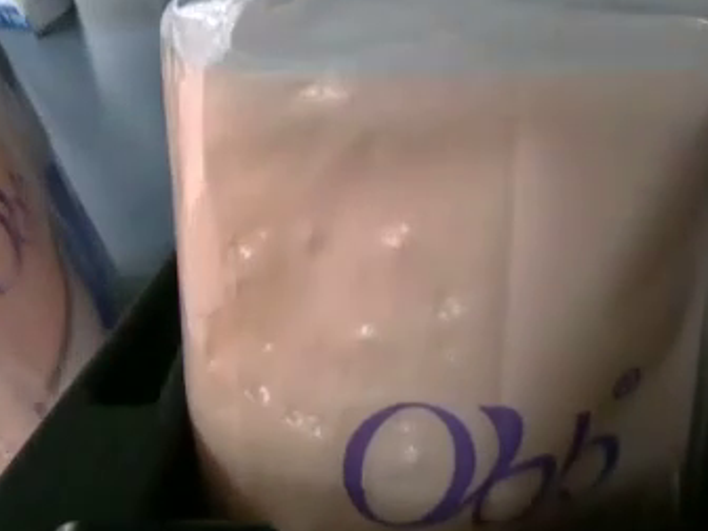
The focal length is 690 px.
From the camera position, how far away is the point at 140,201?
1.397ft

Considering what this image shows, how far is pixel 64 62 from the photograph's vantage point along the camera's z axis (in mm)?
533

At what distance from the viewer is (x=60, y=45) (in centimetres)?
55.0

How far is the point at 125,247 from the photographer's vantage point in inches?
15.79

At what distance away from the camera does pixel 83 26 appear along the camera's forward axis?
567 mm
